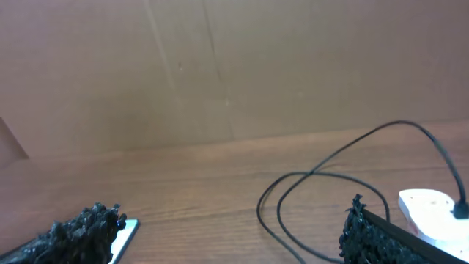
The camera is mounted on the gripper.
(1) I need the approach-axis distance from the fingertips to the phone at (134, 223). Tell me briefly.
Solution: About 270 mm along the axis.
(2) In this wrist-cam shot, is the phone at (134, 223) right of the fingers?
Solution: Nope.
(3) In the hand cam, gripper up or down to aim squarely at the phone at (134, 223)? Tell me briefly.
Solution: Down, in the camera frame.
